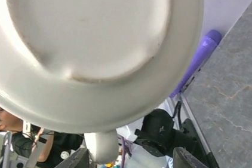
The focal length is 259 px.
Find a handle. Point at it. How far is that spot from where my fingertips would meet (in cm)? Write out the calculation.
Where the fingertips would meet: at (130, 151), depth: about 15.0 cm
Handle: at (101, 147), depth: about 12.4 cm
Forward = object depth - fingertip depth = 12.4 - 15.0 = -2.6 cm
Right of the fingertips: about -1.4 cm
Down from the fingertips: about -0.5 cm
Distance = sqrt(forward^2 + right^2 + down^2) = sqrt((-2.6)^2 + (-1.4)^2 + (-0.5)^2) = 3.0 cm
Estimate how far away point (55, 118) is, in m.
0.106
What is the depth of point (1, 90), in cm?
9.7
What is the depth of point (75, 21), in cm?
9.6
